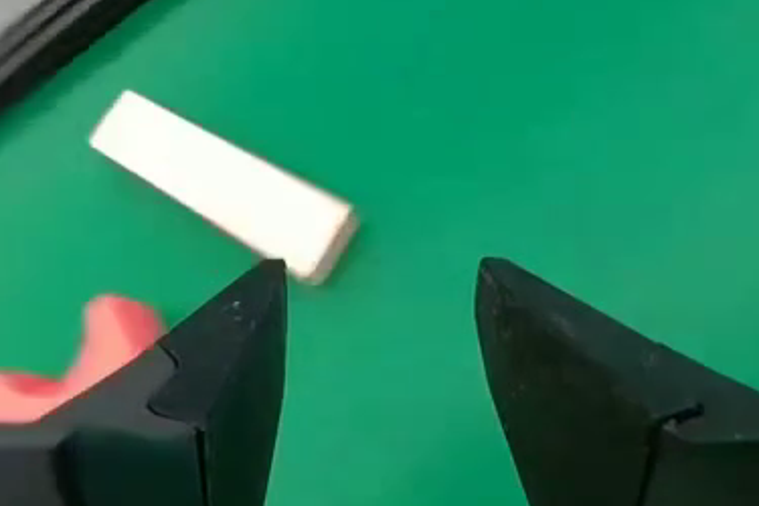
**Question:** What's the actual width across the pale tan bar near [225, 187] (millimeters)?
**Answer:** 31 mm

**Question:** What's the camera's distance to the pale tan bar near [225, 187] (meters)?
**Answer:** 0.257 m

